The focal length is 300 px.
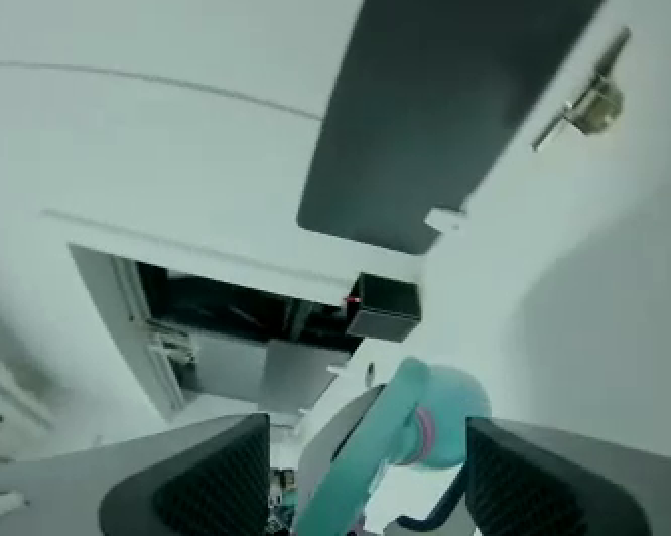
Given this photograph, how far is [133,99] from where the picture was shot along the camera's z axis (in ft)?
1.818

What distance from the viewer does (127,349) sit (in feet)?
4.598

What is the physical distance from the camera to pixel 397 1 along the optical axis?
0.233 meters

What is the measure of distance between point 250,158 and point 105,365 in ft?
5.262

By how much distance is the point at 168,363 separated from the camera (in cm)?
175.6

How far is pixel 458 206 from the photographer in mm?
428

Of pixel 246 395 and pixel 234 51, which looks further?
pixel 246 395

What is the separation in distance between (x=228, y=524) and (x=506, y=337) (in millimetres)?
320

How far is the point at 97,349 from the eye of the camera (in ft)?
4.440

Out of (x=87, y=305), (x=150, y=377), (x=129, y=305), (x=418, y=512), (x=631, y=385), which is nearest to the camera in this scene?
(x=631, y=385)

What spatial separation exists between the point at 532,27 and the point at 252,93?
504 millimetres

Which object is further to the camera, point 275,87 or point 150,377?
point 150,377

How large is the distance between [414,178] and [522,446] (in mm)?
371

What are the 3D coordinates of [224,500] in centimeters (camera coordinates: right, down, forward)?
(-3.5, 7.0, 7.8)

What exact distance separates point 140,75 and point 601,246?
811mm

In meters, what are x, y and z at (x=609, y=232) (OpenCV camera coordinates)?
(0.234, -0.029, 0.202)

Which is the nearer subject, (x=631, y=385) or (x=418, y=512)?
(x=631, y=385)

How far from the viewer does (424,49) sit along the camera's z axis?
10.54 inches

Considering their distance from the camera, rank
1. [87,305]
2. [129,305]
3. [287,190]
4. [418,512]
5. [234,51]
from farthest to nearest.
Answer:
[129,305], [87,305], [287,190], [234,51], [418,512]

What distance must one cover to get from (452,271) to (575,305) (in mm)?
223

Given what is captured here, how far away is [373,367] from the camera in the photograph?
68.2 cm

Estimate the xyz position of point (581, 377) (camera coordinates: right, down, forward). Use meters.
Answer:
(0.207, 0.096, 0.204)

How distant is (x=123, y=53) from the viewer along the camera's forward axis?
19.03 inches
